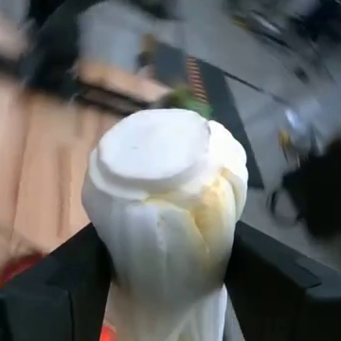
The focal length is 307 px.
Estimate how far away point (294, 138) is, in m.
3.185
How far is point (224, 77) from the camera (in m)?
3.121
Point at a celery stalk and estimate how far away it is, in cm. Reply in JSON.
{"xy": [164, 209], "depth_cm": 7.2}
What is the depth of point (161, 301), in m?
0.088
